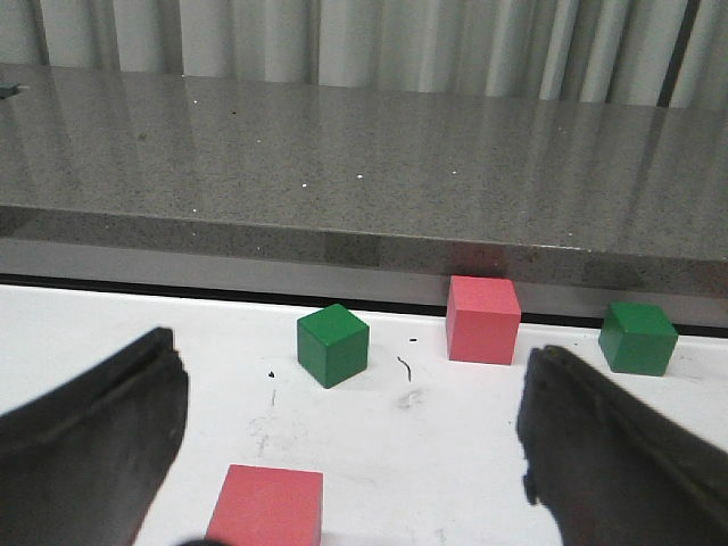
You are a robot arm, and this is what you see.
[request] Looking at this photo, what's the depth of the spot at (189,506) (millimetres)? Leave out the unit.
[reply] 390
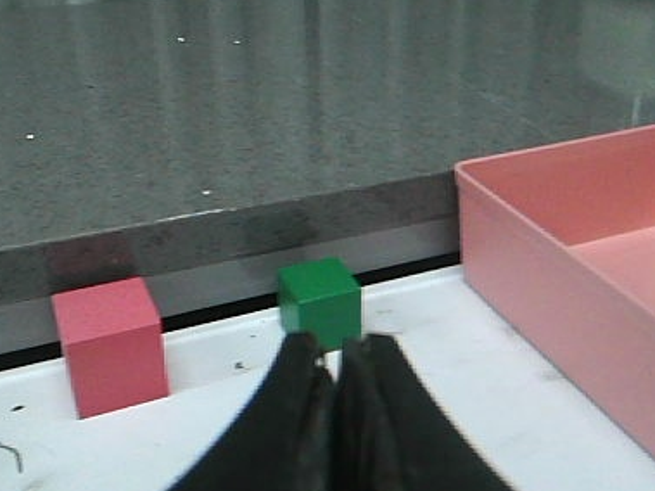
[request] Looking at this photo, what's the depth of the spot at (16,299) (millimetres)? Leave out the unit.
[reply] 584
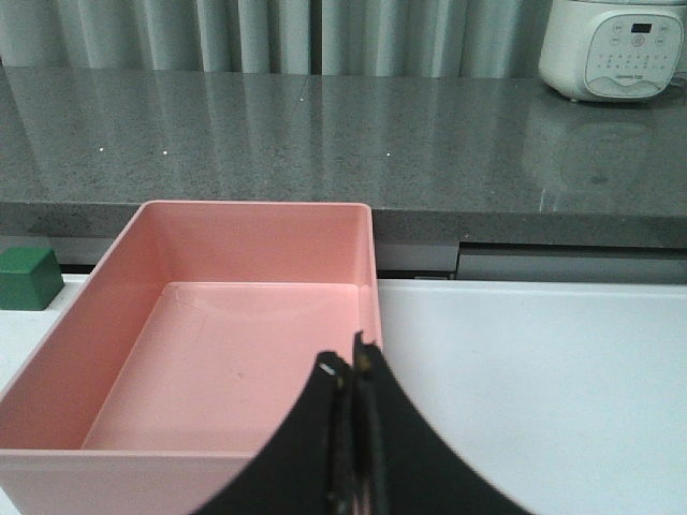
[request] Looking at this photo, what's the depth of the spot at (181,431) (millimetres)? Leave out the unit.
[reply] 427
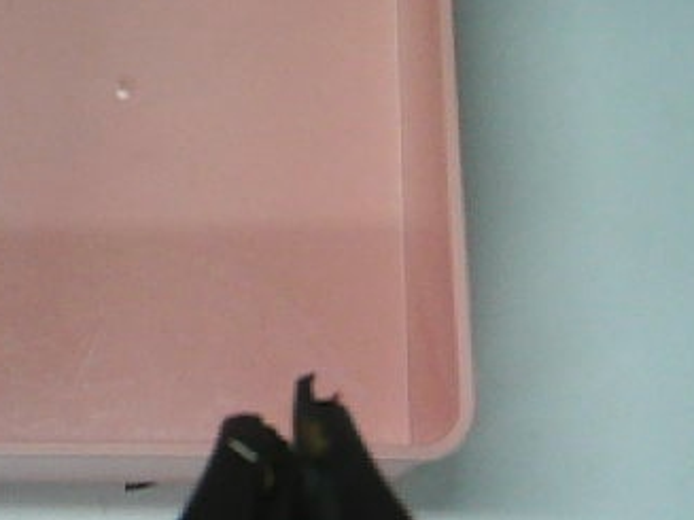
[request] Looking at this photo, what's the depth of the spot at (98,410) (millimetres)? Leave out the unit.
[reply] 369
